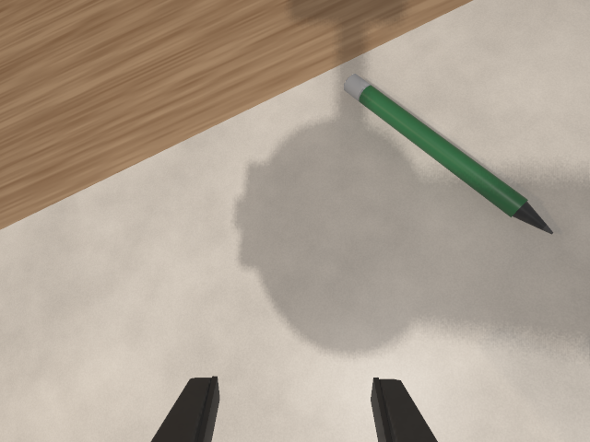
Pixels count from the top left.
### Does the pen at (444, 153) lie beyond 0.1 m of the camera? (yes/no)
yes

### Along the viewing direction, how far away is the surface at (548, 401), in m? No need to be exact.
0.17 m

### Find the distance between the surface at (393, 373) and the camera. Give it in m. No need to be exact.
0.19 m

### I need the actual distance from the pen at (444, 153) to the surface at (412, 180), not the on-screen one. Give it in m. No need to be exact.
0.02 m

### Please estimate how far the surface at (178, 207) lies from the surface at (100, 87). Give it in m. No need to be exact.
0.11 m

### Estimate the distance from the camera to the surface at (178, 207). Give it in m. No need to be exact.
0.24 m

